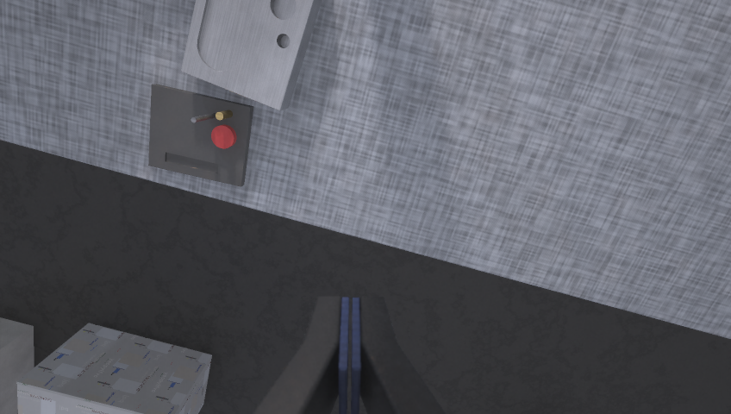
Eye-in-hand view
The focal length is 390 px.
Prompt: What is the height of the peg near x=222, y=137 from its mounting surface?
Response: 0.008 m

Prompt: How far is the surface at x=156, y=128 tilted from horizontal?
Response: 0°

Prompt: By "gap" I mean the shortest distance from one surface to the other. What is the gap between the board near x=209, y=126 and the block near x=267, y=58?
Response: 0.012 m

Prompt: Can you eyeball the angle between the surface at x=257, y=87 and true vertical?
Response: 90°

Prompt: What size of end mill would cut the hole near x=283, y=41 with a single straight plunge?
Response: 0.012 m

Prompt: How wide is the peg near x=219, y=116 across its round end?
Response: 0.008 m

